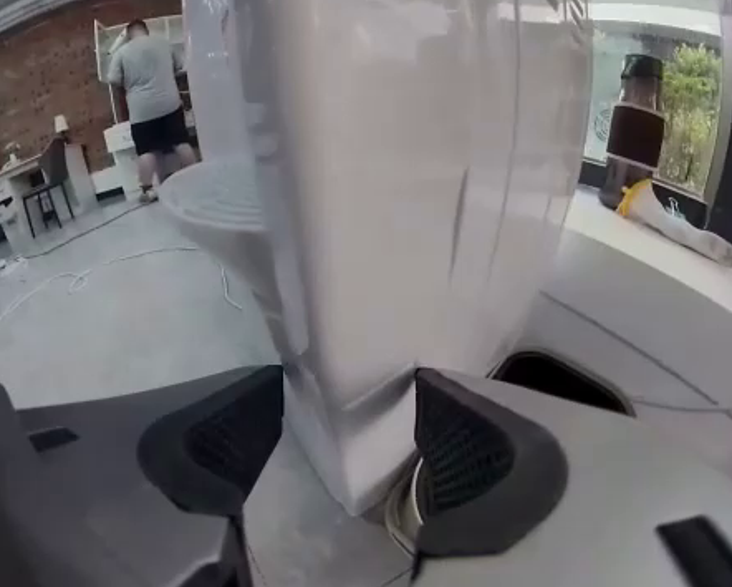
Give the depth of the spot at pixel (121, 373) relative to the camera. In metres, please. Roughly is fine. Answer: Approximately 0.49 metres
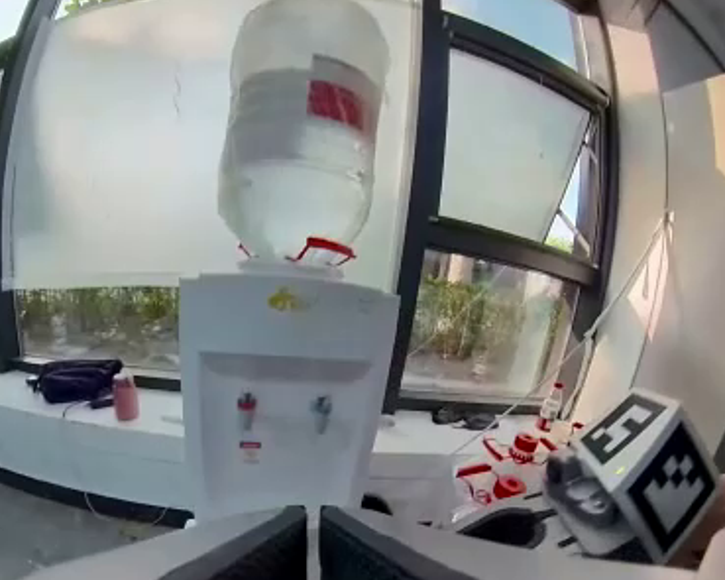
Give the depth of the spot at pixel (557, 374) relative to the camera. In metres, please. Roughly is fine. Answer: Approximately 1.33 metres
